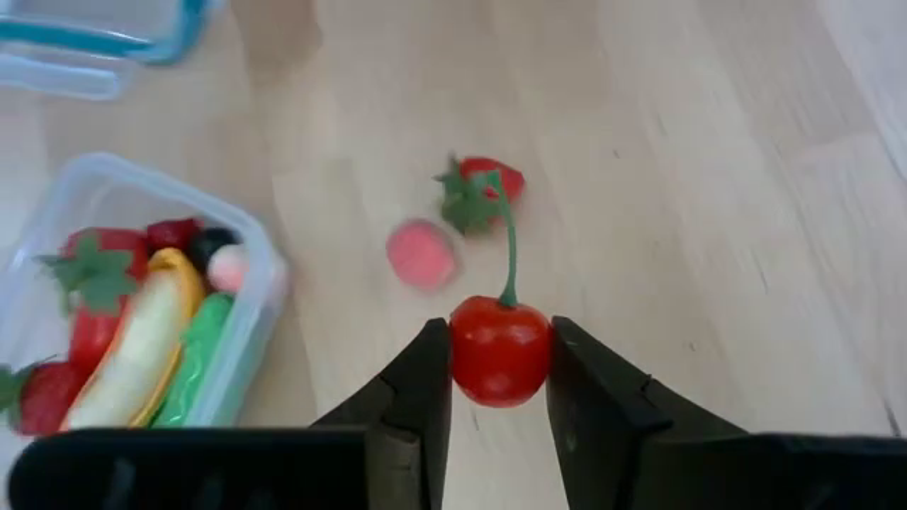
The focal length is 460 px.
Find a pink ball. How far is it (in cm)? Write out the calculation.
Pixel: (423, 255)
Opposite edges: (403, 224), (440, 286)
Span in the image = √((440 − 403)² + (286 − 224)²) = 72 px
Physical span ≈ 3.3 cm
Distance = focal length × physical span / span in the image = 460 × 3.3 / 72 = 21.1 cm
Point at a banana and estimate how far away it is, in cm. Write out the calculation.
Pixel: (135, 349)
Opposite edges: (114, 337), (172, 368)
Span in the image = √((172 − 114)² + (368 − 337)²) = 66 px
Physical span ≈ 3.1 cm
Distance = focal length × physical span / span in the image = 460 × 3.1 / 66 = 21.6 cm
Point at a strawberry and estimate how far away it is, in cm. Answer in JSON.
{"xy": [481, 184], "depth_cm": 19.9}
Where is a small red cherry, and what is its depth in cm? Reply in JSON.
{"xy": [499, 352], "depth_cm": 9.3}
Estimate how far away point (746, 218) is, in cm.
20.3
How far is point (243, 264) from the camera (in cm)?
20.5
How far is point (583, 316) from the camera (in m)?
0.210
